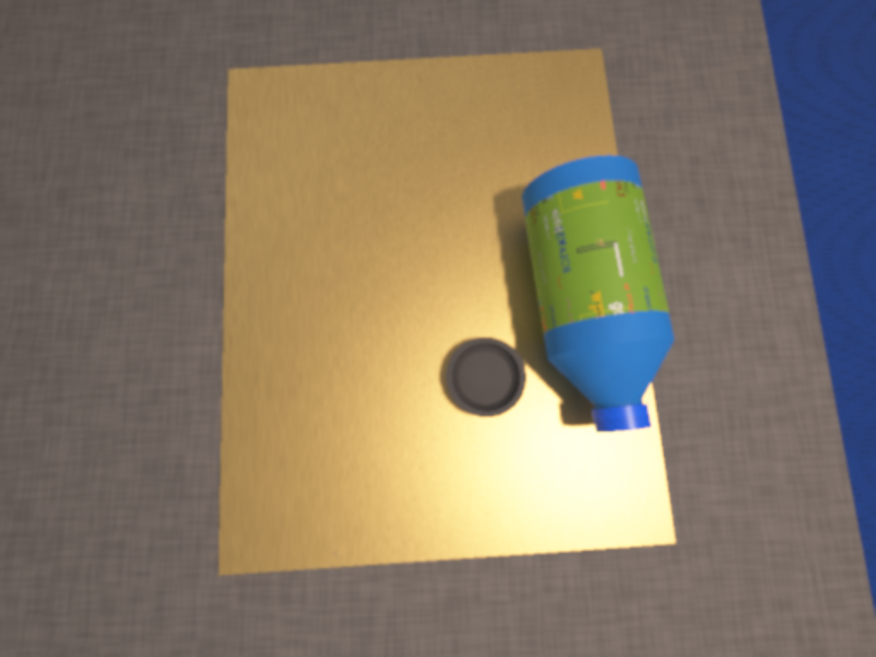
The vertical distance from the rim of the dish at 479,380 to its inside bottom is 0.3 inches.
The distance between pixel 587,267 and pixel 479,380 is 3.9 inches.
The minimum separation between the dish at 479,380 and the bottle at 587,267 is 0.6 inches.
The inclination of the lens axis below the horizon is 79 deg.
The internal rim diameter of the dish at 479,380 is 1.7 inches.
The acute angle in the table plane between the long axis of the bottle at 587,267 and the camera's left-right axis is 83 deg.
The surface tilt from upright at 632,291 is 82 deg.
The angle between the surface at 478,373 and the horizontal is 0 deg.
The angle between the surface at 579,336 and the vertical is 46 deg.
